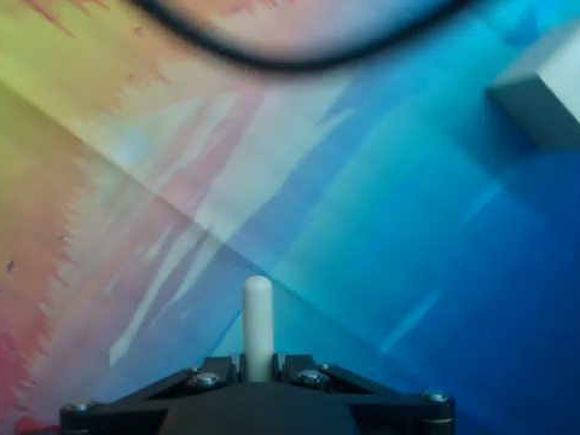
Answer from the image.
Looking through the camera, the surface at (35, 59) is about 0.320 meters away.
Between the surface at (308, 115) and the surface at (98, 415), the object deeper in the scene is the surface at (308, 115).
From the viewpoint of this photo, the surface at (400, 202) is 0.356 meters away.
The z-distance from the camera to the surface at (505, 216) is 0.366 meters.
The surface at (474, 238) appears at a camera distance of 0.364 meters.
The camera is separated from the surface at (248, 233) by 0.345 meters.
